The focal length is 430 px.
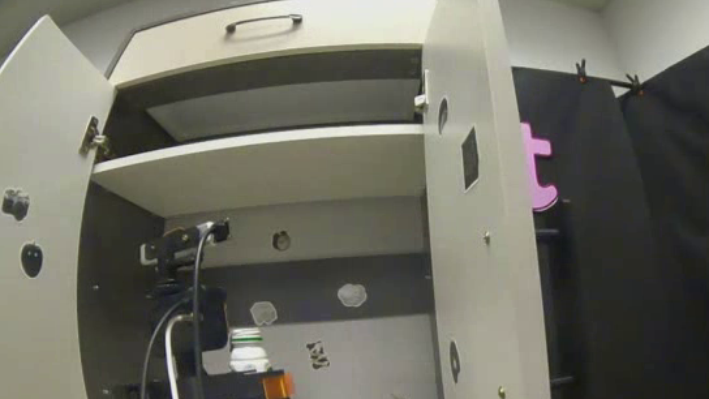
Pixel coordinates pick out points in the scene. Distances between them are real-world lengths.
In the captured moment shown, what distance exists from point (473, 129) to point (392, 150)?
29.5 cm

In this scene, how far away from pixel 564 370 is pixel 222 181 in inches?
35.05

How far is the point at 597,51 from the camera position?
5.988ft

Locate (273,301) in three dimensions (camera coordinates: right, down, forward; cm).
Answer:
(-15.4, 19.9, 73.1)

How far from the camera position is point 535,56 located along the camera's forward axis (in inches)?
70.42

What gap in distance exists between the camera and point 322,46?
22.30 inches

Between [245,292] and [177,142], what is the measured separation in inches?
14.95

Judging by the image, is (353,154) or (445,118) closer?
(445,118)

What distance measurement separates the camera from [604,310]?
879 millimetres

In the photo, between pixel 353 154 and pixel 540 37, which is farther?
pixel 540 37

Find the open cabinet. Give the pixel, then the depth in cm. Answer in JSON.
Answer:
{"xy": [267, 172], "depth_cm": 61.7}

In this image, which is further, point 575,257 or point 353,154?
point 575,257

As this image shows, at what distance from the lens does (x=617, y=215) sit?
978 mm

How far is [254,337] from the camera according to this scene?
1.685ft

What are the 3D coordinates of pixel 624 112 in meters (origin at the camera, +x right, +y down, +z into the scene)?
(0.856, -0.387, 1.171)

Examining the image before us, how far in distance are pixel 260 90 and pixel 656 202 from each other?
1.087m

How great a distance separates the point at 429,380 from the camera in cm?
66.8

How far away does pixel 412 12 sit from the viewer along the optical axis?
1.952ft
